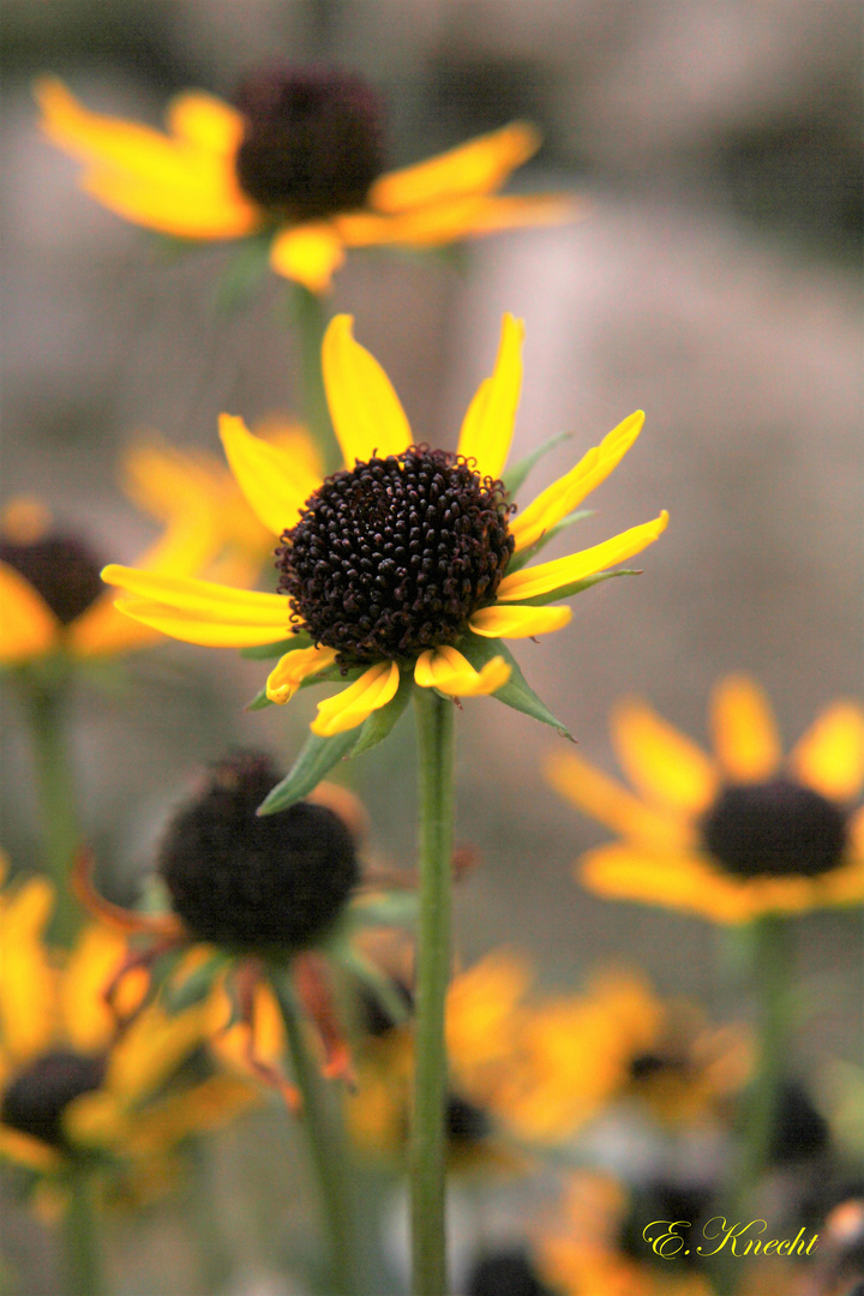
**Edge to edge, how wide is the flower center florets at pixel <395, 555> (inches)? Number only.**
0.7

